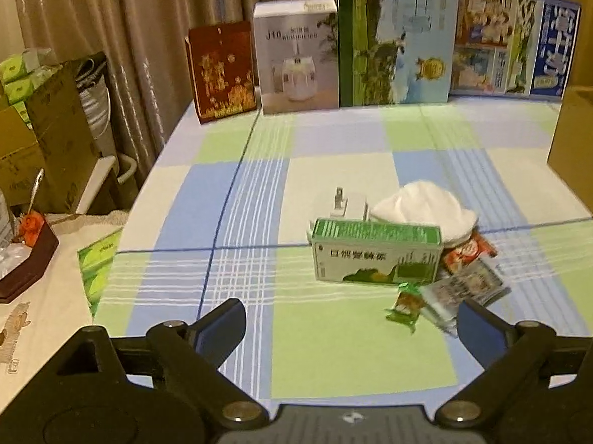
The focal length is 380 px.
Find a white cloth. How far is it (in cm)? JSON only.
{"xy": [418, 201], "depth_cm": 37.9}
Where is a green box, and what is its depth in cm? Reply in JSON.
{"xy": [351, 251], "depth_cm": 32.7}
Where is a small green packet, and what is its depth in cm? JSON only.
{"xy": [405, 312], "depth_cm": 31.0}
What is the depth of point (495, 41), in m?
0.61
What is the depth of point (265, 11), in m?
0.52
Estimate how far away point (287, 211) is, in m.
0.43
